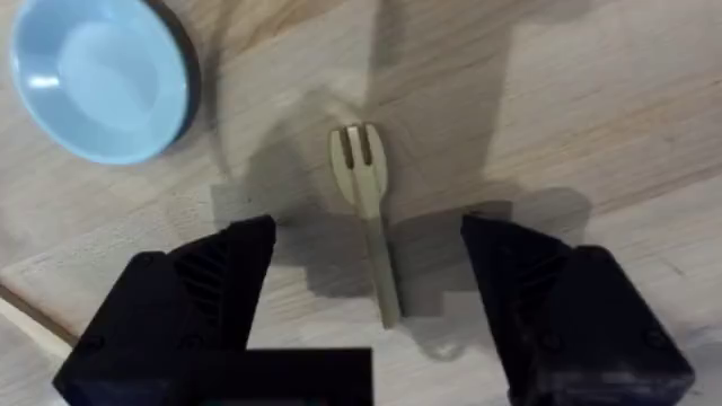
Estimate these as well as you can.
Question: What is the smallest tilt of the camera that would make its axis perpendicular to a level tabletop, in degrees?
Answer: about 22 degrees

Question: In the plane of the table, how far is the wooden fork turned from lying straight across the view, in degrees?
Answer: about 74 degrees

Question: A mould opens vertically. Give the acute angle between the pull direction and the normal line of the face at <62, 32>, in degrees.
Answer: about 21 degrees

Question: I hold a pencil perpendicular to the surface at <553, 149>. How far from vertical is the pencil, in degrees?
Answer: about 0 degrees

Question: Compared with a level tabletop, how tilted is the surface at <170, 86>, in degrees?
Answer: about 22 degrees

